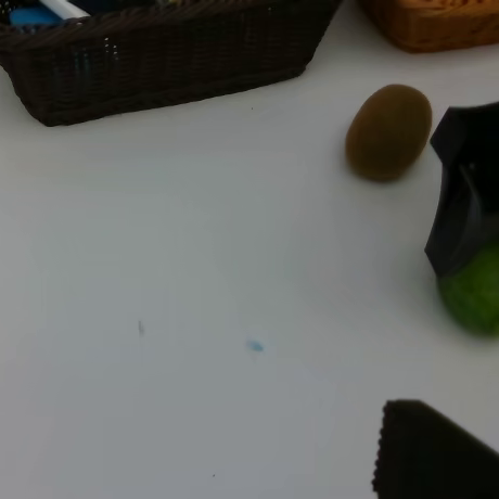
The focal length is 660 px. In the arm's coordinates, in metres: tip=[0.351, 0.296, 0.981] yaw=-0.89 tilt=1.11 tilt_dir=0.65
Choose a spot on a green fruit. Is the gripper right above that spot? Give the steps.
Green fruit: at (475, 301)
Where the gripper would land: below the image
Error right in the image ≈ 0.190 m
Error up in the image ≈ 0.173 m
Image right, in the arm's axes = (cos(yaw), sin(yaw)) = (cos(-0.89), sin(-0.89)) = (0.629, -0.777)
Image up, in the arm's axes = (-sin(yaw), cos(yaw)) = (0.777, 0.629)
Move = error right × image right + error up × image up = 0.190 × (0.629, -0.777) + 0.173 × (0.777, 0.629) = (0.254, -0.039) m
New position = tip + move = (0.351, 0.296) + (0.254, -0.039) = (0.605, 0.257) m
Distance to move = √(0.254² + (-0.039)²) = 0.257 m
Lined up (within 0.02 m)? 0.257 ≥ 0.02, so no
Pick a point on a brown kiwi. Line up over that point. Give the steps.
Brown kiwi: at (388, 130)
Where the gripper would land: below the image
Error right in the image ≈ 0.170 m
Error up in the image ≈ 0.314 m
Image right, in the arm's axes = (cos(yaw), sin(yaw)) = (cos(-0.89), sin(-0.89)) = (0.629, -0.777)
Image up, in the arm's axes = (-sin(yaw), cos(yaw)) = (0.777, 0.629)
Move = error right × image right + error up × image up = 0.170 × (0.629, -0.777) + 0.314 × (0.777, 0.629) = (0.351, 0.065) m
New position = tip + move = (0.351, 0.296) + (0.351, 0.065) = (0.702, 0.361) m
Distance to move = √(0.351² + 0.065²) = 0.357 m
Lined up before moving (within 0.02 m)? 0.357 ≥ 0.02, so no
